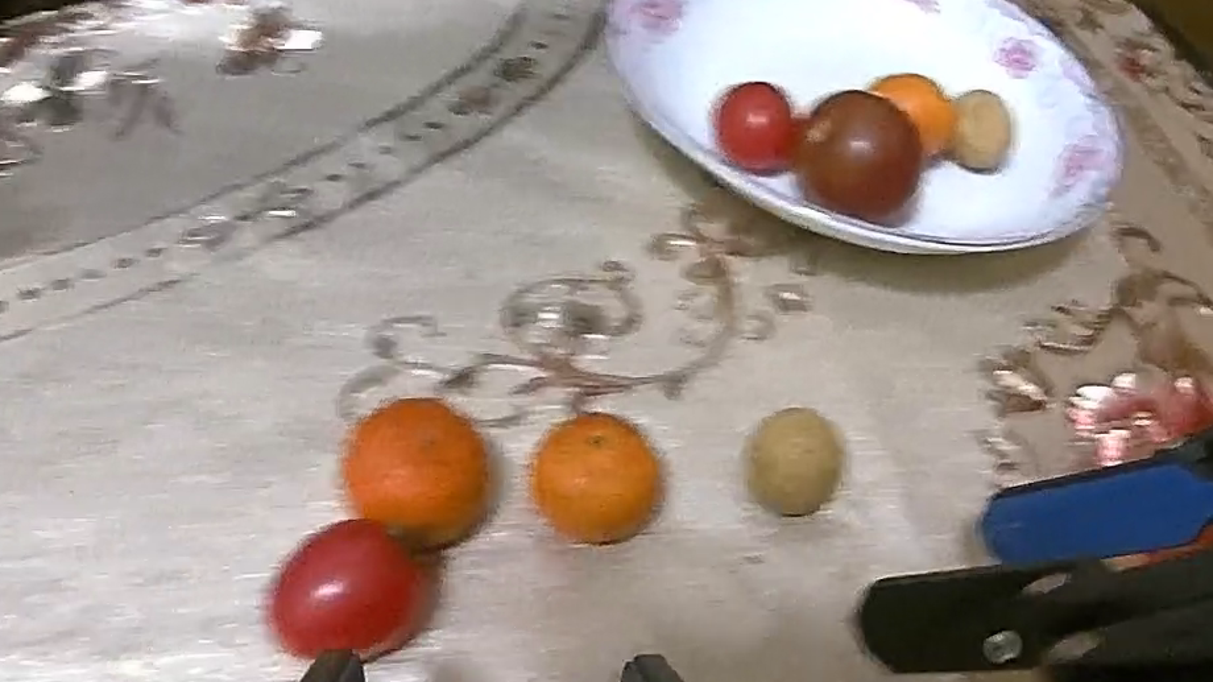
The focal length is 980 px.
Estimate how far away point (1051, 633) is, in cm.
13.3
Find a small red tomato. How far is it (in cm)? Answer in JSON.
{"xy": [752, 123], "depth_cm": 28.2}
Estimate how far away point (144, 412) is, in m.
0.25
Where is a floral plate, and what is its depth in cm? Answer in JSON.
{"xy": [818, 15], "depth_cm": 34.4}
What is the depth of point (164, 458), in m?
0.24
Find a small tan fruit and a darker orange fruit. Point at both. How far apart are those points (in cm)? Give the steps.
Small tan fruit: at (797, 455), depth ≈ 22.8 cm
Darker orange fruit: at (415, 467), depth ≈ 21.4 cm
Offset across the image ≈ 9.0 cm
Depth offset = 22.8 − 21.4 = 1.4 cm
Distance = √(offset across the image² + depth offset²) = √(9.0² + 1.4²) = 9.1 cm
